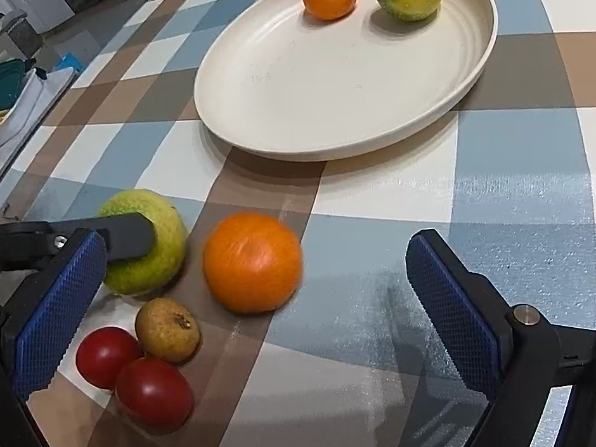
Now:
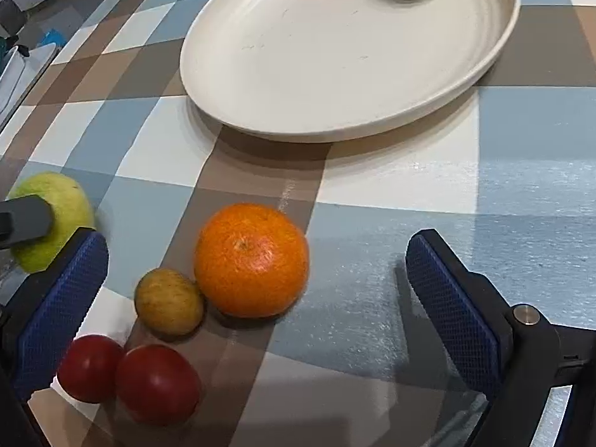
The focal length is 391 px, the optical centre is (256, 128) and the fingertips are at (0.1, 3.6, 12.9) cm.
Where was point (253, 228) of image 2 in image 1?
[253, 233]
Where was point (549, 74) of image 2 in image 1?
[525, 97]
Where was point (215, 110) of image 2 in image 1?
[225, 133]
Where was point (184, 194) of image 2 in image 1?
[195, 207]
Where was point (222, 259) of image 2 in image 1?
[226, 261]
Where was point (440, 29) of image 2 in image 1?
[427, 59]
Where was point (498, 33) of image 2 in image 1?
[476, 61]
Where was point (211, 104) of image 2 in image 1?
[222, 128]
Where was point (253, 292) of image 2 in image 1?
[253, 289]
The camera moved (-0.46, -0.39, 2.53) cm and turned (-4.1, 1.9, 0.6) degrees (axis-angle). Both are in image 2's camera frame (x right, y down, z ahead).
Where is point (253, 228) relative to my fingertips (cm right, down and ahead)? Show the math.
Match in image 1: (253, 233)
Lens distortion: small
Corrected for the turn = (253, 233) rotated by (4.1, -1.9, -0.6) degrees = (241, 204)
Shift in y = 204 − 228 = -24 px
Pixels from centre = 204 − 128 = 76 px
Depth = (focal length × move down − pixels from centre × move ahead) ÷ shift = (391 × (-0.39) − 76 × 2.53) ÷ (-24) = (-152.49 − 192.28) ÷ (-24) = -344.77 ÷ (-24) = 14.4 cm
Right of the camera = (x − centre x) × depth ÷ focal length = (253 − 256) × 14.4 ÷ 391 = -0.1 cm
Down from the camera = (y − centre y) × depth ÷ focal length = (228 − 128) × 14.4 ÷ 391 = 3.7 cm
Offset = (right, down, depth) − fingertips = (-0.1, 3.7, 14.4) − (0.1, 3.6, 12.9) = (-0.2, 0.1, 1.5) cm
Would the fingertips close on that exact spot? maybe
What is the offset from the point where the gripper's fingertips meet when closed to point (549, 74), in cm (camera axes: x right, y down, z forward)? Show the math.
Match in image 1: (525, 97)
Lens distortion: too large to triangulate
Estimated depth ≈ 14.8 cm
Right of the camera ≈ 14.1 cm
Down from the camera ≈ -2.6 cm
Offset = (right, down, depth) − fingertips = (14.1, -2.6, 14.8) − (0.1, 3.6, 12.9) = (14.0, -6.2, 1.9) cm
Would the fingertips close on that exact spot? no
